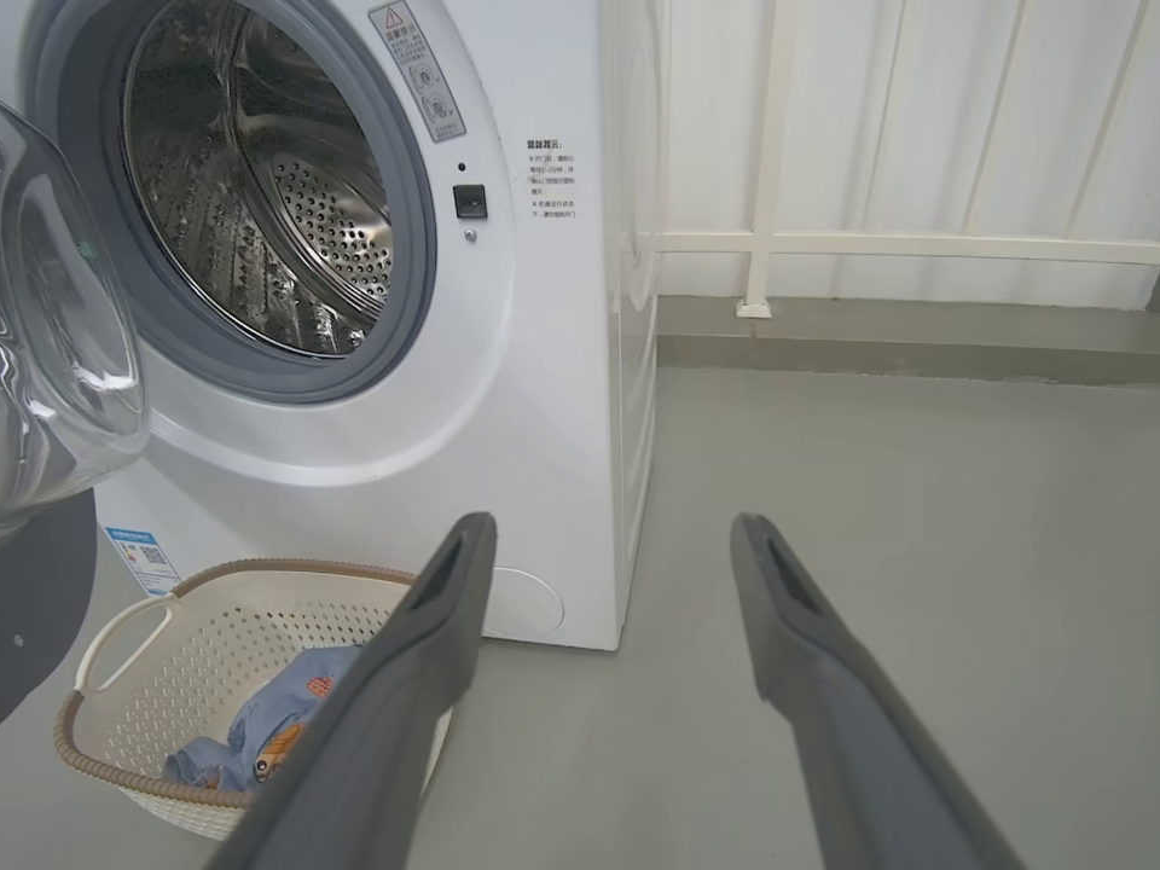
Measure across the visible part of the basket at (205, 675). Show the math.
True span ≈ 22.3 cm
Endpoints: (122, 789), (291, 560)
Span in the image = √((291 − 122)² + (789 − 560)²) = 285 px
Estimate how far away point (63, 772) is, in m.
0.529
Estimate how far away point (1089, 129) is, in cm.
95.9
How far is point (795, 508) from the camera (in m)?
0.795
